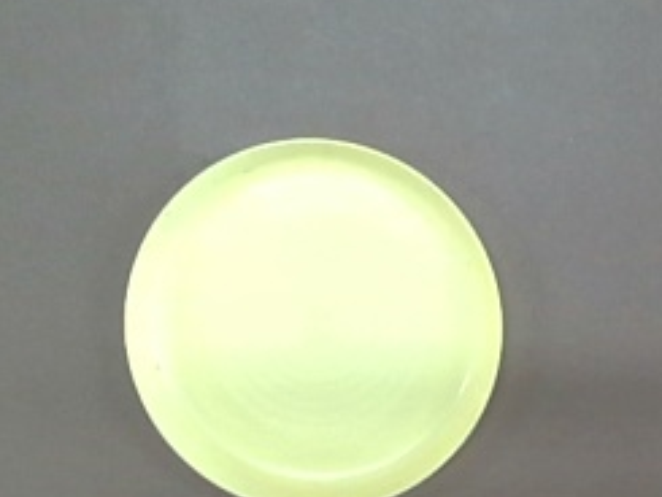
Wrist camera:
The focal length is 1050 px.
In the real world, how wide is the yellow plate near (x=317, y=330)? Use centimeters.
Width-wise, the yellow plate near (x=317, y=330) comes in at 18.6 cm.
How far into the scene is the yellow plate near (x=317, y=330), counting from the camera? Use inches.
In this image, the depth of the yellow plate near (x=317, y=330) is roughly 20.8 in.
